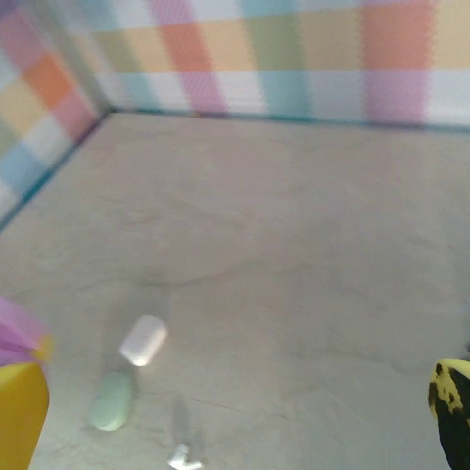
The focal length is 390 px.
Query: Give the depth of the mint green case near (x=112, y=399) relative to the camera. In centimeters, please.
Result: 41.7 cm
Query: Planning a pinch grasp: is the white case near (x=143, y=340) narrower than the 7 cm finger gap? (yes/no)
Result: yes
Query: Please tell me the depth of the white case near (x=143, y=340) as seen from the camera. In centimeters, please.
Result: 45.6 cm
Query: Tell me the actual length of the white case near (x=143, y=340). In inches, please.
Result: 2.4 in
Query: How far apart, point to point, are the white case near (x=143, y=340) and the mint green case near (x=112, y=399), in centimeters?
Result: 7.2 cm
